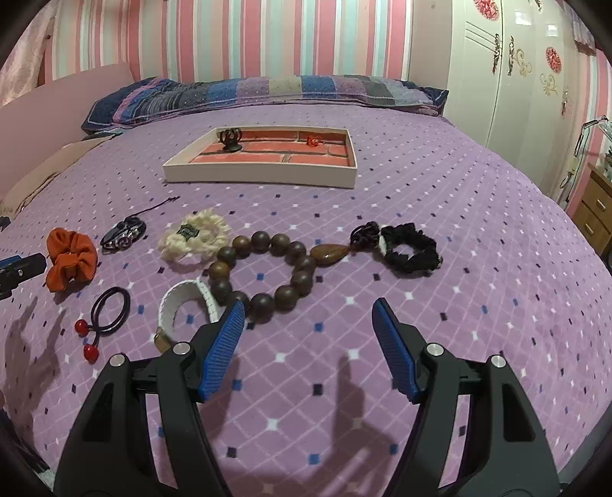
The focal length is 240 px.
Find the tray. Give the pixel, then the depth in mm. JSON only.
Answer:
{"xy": [264, 177], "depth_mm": 351}

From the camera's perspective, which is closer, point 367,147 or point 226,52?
point 367,147

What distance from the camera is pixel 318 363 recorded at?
0.148 meters

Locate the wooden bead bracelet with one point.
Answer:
[264,267]

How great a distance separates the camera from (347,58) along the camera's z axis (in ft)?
4.343

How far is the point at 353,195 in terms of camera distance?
0.332 meters

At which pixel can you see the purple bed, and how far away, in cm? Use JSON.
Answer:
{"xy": [478, 229], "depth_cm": 26.9}

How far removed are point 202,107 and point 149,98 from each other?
1.674 ft

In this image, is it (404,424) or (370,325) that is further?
(370,325)

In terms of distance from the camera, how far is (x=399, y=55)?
1260 millimetres

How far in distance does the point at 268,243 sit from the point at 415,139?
0.598m

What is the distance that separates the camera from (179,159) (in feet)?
1.293

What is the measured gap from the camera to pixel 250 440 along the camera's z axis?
0.108m

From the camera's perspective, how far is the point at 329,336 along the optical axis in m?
0.166

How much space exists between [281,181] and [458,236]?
0.868 ft

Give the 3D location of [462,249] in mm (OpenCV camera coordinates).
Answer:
(185, 7, 235)

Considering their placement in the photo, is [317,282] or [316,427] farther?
[317,282]

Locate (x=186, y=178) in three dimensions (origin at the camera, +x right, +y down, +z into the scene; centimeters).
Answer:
(-20.6, -11.3, 36.1)

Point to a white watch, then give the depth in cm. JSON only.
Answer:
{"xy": [183, 306], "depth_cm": 18.1}

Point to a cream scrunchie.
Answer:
[193, 233]

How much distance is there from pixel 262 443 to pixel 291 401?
36mm

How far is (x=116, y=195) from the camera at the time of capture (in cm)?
34.2
